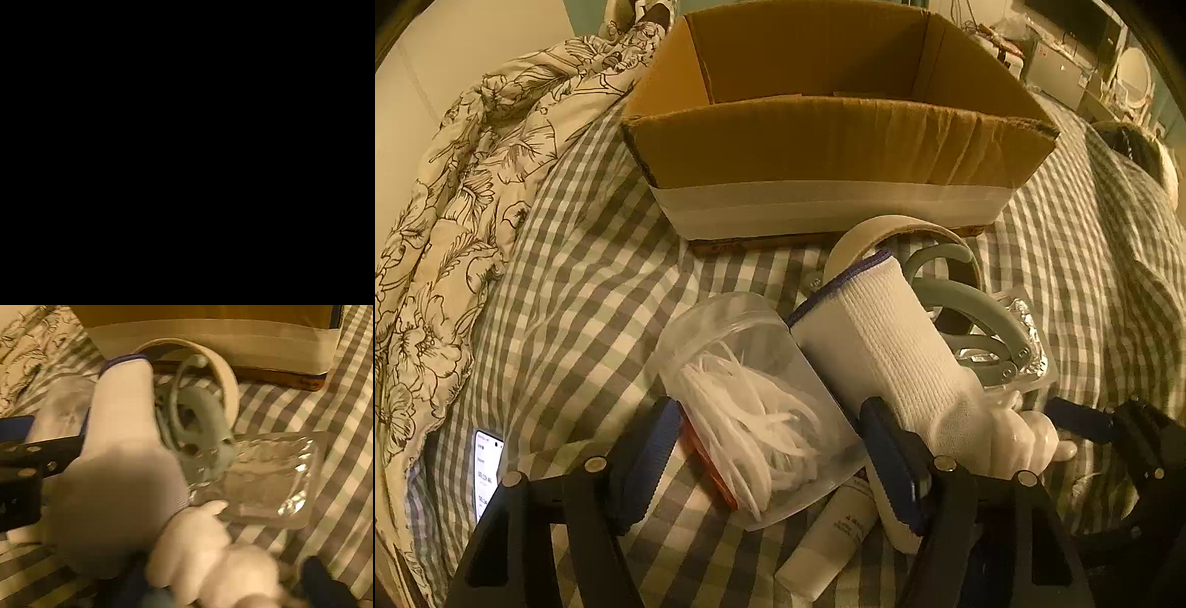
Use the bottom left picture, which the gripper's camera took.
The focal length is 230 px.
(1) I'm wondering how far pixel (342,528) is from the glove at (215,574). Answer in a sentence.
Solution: Pixel (342,528) lies at a distance from the glove at (215,574) of about 0.075 m.
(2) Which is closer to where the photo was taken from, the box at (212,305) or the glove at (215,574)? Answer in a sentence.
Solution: Of the box at (212,305) and the glove at (215,574), the shallower in depth is the glove.
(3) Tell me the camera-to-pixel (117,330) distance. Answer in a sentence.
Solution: From the lens, pixel (117,330) is about 0.172 m away.
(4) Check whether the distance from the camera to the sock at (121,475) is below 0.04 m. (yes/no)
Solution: No.
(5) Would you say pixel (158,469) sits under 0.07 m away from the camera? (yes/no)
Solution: No.
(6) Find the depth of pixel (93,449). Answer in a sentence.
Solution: Measured from the camera, pixel (93,449) is 0.102 m away.
